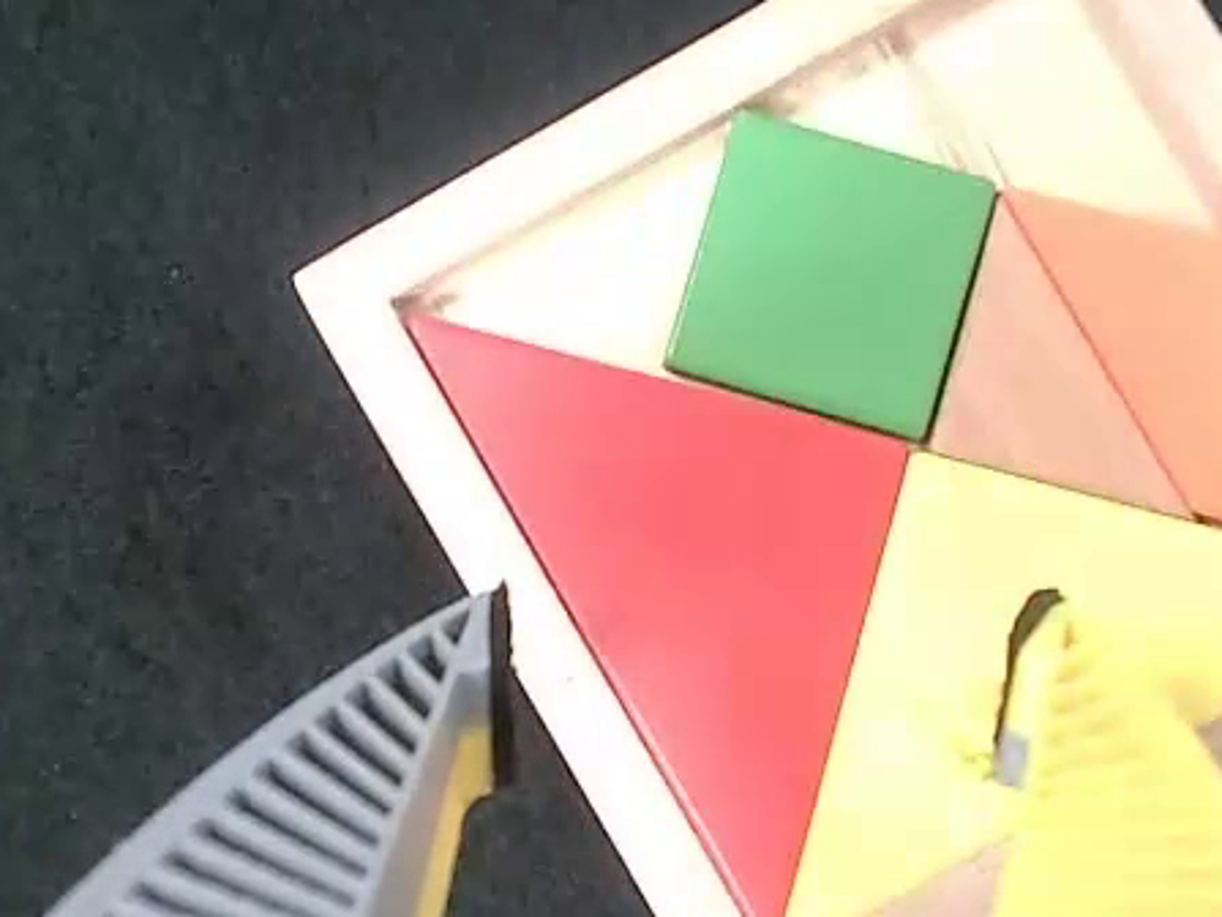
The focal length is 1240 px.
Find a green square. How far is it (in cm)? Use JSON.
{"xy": [830, 268], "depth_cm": 16.1}
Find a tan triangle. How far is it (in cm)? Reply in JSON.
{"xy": [1037, 418], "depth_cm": 16.0}
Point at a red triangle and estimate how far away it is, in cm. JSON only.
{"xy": [686, 544], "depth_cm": 16.2}
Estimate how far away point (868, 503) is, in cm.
16.1
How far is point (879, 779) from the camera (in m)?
0.162
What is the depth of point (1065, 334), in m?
0.160
